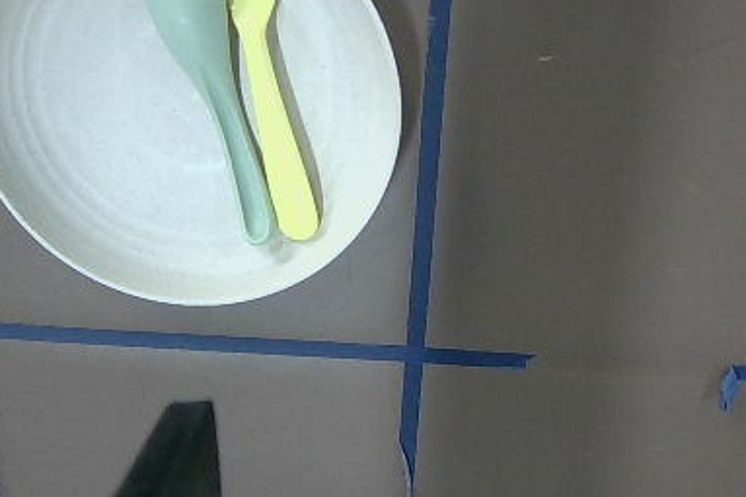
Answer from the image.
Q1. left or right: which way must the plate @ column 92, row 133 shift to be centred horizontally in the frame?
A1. right

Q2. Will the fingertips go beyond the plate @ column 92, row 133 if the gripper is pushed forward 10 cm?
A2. nope

